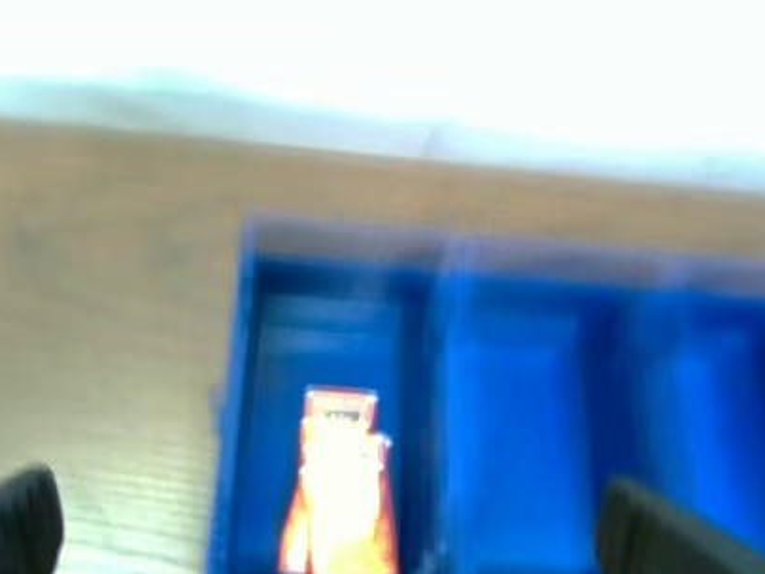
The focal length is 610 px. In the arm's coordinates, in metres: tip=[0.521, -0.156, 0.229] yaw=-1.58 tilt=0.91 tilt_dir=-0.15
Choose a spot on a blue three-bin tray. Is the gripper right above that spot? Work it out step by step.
Blue three-bin tray: pixel (569, 363)
Going straight down, the gripper lands at: (263, 547)
Gap right in the image: about 0.171 m
Gap up in the image: about 0.105 m
Image right, in the arm's axes = (cos(yaw), sin(yaw)) = (cos(-1.58), sin(-1.58)) = (-0.009, -1.000)
Image up, in the arm's axes = (-sin(yaw), cos(yaw)) = (1.000, -0.009)
Move = gap right * image right + gap up * image up = 0.171 * (-0.009, -1.000) + 0.105 * (1.000, -0.009) = (0.103, -0.172) m
New position = tip + move = (0.521, -0.156) + (0.103, -0.172) = (0.624, -0.328) m
Length of the move = sqrt(0.103^2 + (-0.172)^2) = 0.200 m
Lined up (within 0.02 m)? 0.200 >= 0.02, so no
